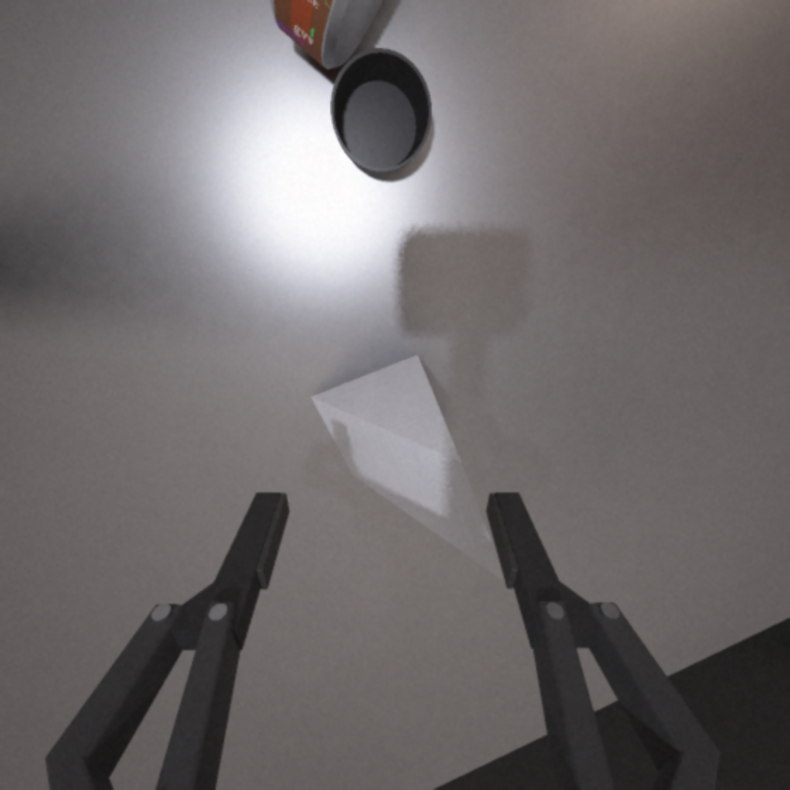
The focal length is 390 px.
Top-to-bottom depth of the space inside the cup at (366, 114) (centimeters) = 3.6
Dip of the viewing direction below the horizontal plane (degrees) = 65
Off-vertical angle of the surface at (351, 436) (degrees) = 32
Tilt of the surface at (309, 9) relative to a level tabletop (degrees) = 54
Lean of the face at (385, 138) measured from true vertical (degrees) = 90
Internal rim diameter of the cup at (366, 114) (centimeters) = 5.2
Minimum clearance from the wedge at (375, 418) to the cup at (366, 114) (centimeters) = 12.7
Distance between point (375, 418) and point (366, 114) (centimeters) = 18.8
